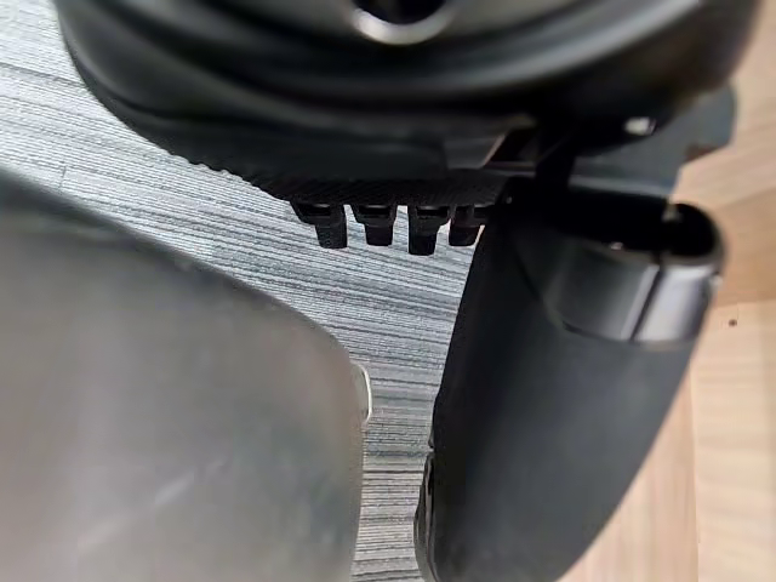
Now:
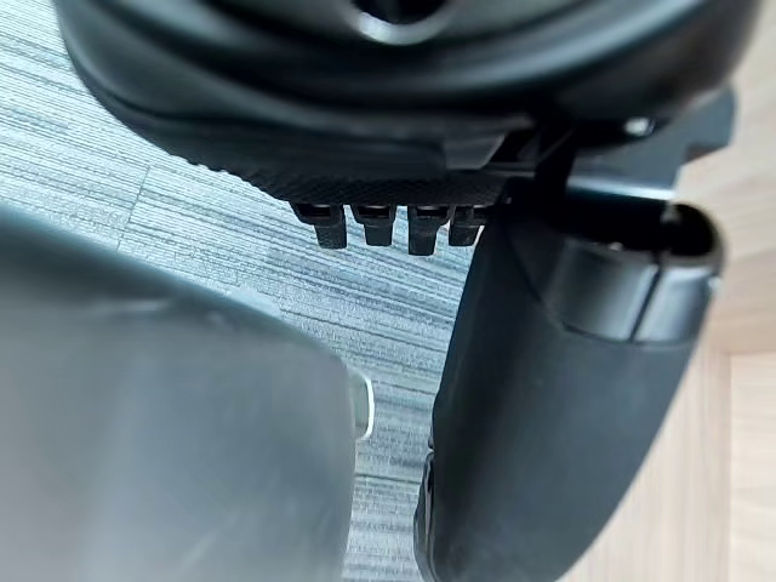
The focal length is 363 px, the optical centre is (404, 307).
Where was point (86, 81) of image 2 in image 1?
on the gripper
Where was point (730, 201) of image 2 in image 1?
hidden
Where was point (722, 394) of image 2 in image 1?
hidden
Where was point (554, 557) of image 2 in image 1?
on the gripper
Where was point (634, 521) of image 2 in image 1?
hidden
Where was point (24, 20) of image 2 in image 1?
out of view
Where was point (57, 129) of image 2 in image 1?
out of view
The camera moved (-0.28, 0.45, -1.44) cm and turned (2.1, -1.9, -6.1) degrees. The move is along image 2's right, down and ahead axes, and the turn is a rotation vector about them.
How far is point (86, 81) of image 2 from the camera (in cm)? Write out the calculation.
Same point in image 1: it moves with the camera, so can't triangulate
Depth: about 4.7 cm
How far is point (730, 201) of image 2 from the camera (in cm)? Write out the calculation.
Same point in image 1: hidden, so can't triangulate
Depth: about 30.2 cm
